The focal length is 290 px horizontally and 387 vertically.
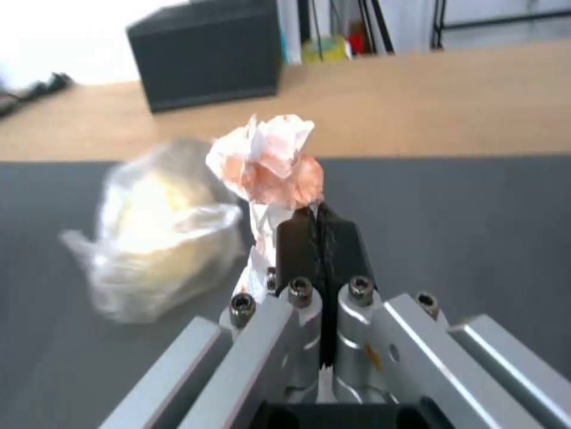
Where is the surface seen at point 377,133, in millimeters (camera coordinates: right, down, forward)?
(96, -63, 305)

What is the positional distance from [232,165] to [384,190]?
150 mm

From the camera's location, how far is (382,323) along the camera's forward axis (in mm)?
80

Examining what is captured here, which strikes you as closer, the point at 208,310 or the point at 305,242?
the point at 305,242

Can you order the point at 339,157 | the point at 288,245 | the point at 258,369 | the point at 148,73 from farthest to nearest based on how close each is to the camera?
1. the point at 148,73
2. the point at 339,157
3. the point at 288,245
4. the point at 258,369

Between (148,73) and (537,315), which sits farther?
(148,73)

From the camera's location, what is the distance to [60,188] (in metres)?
0.307

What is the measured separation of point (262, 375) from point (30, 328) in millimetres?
206

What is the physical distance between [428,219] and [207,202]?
0.531 feet

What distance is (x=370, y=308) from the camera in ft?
0.291

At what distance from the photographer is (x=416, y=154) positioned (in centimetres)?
27.3

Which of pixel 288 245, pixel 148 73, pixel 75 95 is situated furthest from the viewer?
pixel 75 95

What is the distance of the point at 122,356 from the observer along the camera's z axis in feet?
0.557

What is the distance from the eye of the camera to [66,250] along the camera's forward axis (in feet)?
0.780

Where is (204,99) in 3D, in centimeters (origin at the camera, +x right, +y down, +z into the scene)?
(-12.5, -13.1, 44.3)

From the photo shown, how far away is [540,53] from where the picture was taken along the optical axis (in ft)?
1.277

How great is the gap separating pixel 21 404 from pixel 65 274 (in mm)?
78

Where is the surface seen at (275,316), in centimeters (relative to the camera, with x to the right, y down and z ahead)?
(-0.3, 2.1, 7.8)

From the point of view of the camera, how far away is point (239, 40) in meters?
0.409

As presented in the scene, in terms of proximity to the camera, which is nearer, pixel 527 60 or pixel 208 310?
pixel 208 310

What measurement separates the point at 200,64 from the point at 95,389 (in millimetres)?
359

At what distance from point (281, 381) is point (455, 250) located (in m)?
0.168

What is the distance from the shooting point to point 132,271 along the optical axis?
16.8 cm
